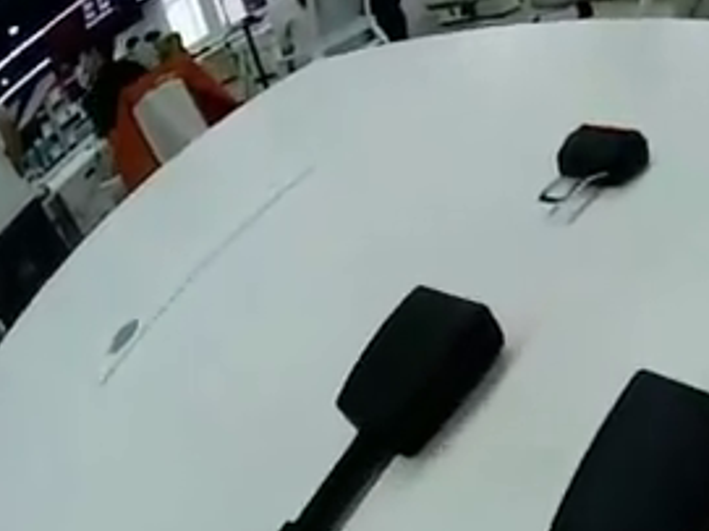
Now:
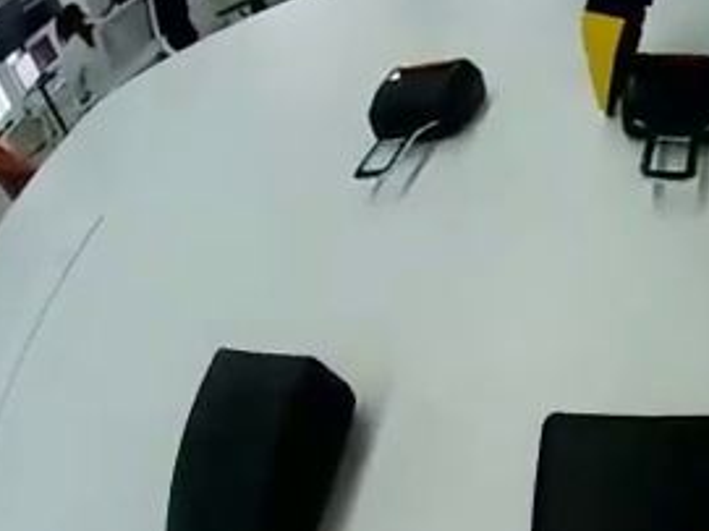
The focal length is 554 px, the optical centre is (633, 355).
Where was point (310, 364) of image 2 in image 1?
[482, 310]
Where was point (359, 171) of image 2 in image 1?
[542, 196]
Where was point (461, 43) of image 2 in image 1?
[637, 113]
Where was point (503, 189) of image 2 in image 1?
[643, 234]
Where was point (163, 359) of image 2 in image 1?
[360, 286]
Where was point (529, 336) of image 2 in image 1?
[632, 333]
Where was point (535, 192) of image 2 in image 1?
[664, 241]
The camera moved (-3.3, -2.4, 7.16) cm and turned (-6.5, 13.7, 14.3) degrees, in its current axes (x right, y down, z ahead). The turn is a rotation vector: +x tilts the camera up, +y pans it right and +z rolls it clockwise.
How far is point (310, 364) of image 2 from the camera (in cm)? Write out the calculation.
In image 1: (482, 310)
Lens distortion: too large to triangulate
Depth by eye ≈ 13.9 cm
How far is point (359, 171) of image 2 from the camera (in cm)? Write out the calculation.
In image 1: (542, 196)
Lens distortion: too large to triangulate
Depth by eye ≈ 22.5 cm
